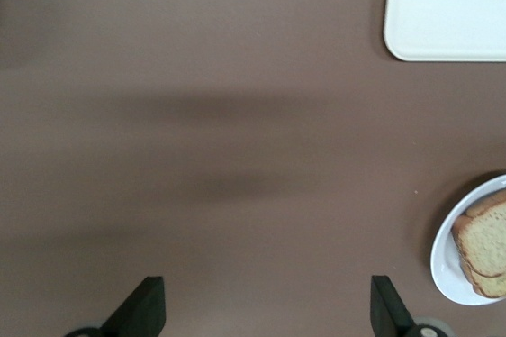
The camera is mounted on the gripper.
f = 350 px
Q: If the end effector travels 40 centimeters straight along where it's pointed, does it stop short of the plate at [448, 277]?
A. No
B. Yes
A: A
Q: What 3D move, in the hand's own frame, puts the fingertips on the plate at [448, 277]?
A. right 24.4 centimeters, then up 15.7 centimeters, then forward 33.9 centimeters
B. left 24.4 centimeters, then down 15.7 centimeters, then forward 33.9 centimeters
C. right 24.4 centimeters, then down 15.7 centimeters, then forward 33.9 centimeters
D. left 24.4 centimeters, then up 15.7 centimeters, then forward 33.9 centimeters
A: C
